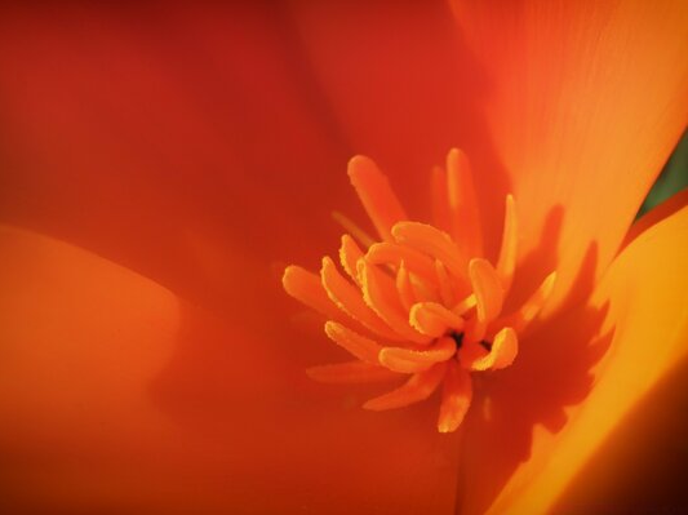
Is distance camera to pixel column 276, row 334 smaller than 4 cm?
no

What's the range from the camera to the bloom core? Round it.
I'd say 8 cm.

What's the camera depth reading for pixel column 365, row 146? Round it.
Roughly 9 cm from the viewpoint.

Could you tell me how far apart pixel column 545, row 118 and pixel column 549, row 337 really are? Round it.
About 1 cm apart.

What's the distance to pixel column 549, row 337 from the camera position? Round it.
8 cm from the camera.

